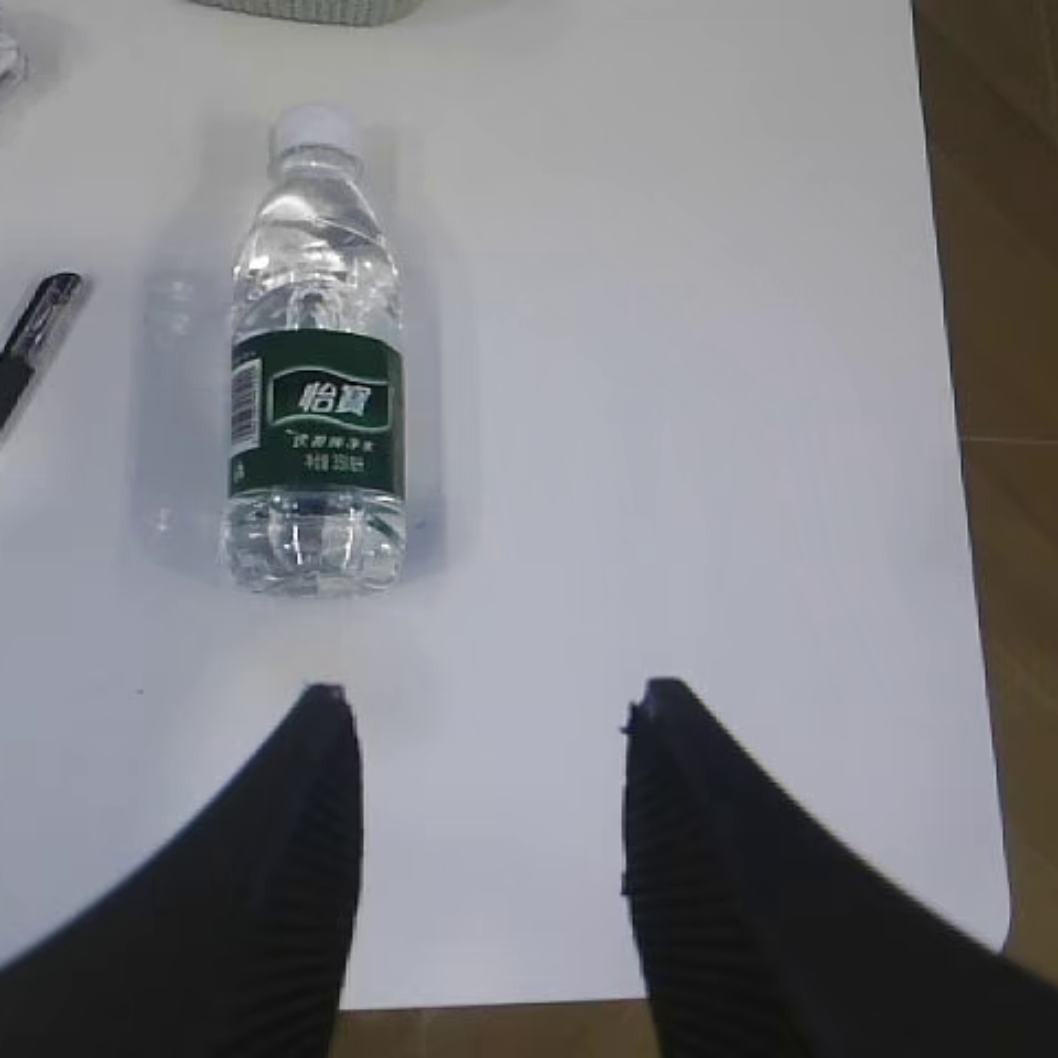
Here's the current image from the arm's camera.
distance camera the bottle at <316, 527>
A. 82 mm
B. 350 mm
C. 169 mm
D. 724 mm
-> B
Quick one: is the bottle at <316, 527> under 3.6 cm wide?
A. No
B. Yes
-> A
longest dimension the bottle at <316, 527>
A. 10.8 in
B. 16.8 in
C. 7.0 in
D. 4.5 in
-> C
